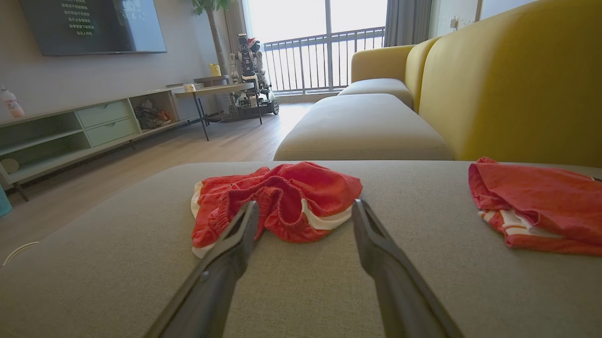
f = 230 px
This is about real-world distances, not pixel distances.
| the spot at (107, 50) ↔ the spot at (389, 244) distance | 3.005 m |
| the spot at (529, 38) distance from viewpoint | 0.473 m |
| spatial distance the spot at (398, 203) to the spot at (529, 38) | 0.516 m |
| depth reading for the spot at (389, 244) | 0.079 m |
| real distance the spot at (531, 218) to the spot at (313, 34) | 4.330 m |
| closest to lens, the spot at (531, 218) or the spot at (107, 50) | the spot at (531, 218) |
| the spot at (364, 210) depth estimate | 0.097 m |
